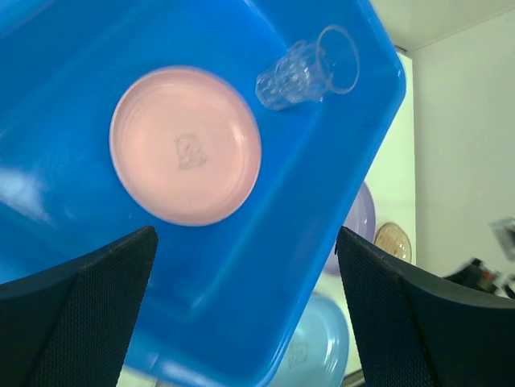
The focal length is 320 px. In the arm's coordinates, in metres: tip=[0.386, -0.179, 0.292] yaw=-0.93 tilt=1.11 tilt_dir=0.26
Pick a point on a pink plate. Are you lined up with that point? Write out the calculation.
Pink plate: at (185, 145)
Where the gripper would land if lowered vertically: (115, 228)
Error right in the picture: about 0.079 m
Error up in the picture: about 0.109 m
Picture right, in the arm's axes = (cos(yaw), sin(yaw)) = (cos(-0.93), sin(-0.93)) = (0.598, -0.802)
Picture up, in the arm's axes = (-sin(yaw), cos(yaw)) = (0.802, 0.598)
Move = error right * picture right + error up * picture up = 0.079 * (0.598, -0.802) + 0.109 * (0.802, 0.598) = (0.135, 0.002) m
Goal = tip + move = (0.386, -0.179) + (0.135, 0.002) = (0.521, -0.177) m
Length of the move = sqrt(0.135^2 + 0.002^2) = 0.135 m
Lined up (within 0.02 m)? 0.135 >= 0.02, so no
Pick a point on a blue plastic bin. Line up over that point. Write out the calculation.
Blue plastic bin: at (322, 185)
Where the gripper would land if lowered vertically: (115, 228)
Error right in the picture: about 0.239 m
Error up in the picture: about 0.060 m
Picture right, in the arm's axes = (cos(yaw), sin(yaw)) = (cos(-0.93), sin(-0.93)) = (0.598, -0.802)
Picture up, in the arm's axes = (-sin(yaw), cos(yaw)) = (0.802, 0.598)
Move = error right * picture right + error up * picture up = 0.239 * (0.598, -0.802) + 0.060 * (0.802, 0.598) = (0.191, -0.156) m
Goal = tip + move = (0.386, -0.179) + (0.191, -0.156) = (0.577, -0.335) m
Length of the move = sqrt(0.191^2 + (-0.156)^2) = 0.247 m
Lined up to begin with (within 0.02 m)? 0.247 >= 0.02, so no
